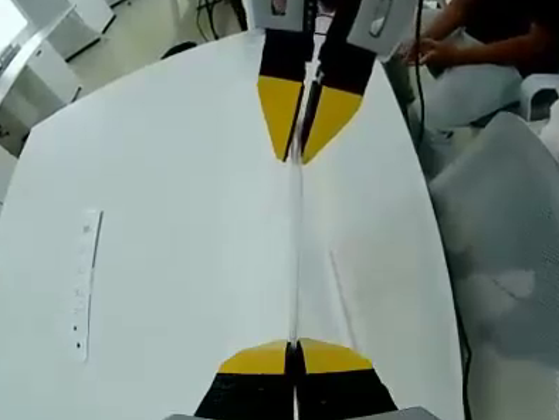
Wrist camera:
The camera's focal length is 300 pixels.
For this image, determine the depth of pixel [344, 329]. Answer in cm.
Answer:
33.5 cm
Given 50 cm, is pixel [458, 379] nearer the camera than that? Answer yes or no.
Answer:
yes
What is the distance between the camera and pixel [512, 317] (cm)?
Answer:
26.4 cm
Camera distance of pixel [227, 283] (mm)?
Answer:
401 mm
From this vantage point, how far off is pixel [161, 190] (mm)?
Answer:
503 mm
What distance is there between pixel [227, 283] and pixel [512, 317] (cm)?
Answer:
37.7 cm
